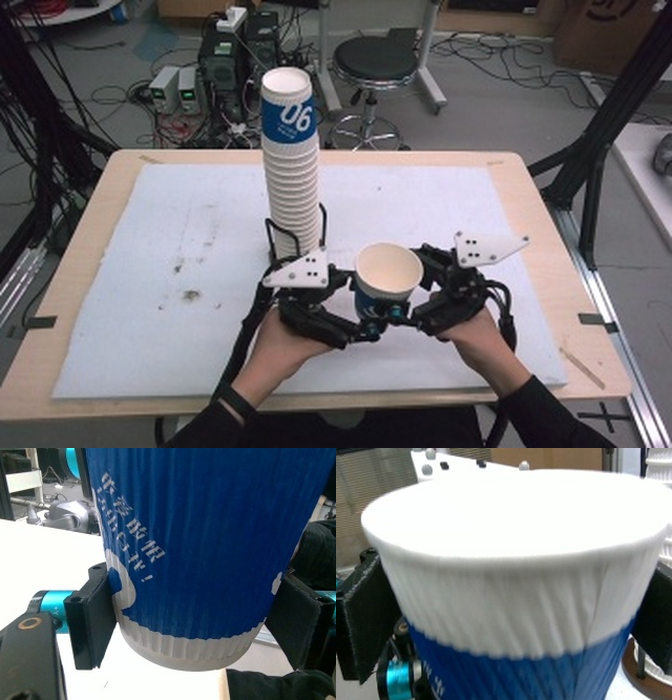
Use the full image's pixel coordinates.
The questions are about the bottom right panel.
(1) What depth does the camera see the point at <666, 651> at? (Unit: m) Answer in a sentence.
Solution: The point at <666, 651> sits 0.083 m from the camera.
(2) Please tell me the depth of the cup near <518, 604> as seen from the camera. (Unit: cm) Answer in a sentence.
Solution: The depth of the cup near <518, 604> is 5.1 cm.
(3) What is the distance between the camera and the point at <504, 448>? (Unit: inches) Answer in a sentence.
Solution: The point at <504, 448> lies at roughly 68.4 in from the camera.
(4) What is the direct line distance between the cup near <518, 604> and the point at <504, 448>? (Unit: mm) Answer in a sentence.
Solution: The real-world distance between the cup near <518, 604> and the point at <504, 448> is approximately 1870 mm.
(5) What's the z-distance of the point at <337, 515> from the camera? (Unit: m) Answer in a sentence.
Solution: Seen from the camera, the point at <337, 515> lies at a depth of 1.664 m.
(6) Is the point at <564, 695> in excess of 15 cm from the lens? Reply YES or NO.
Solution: NO
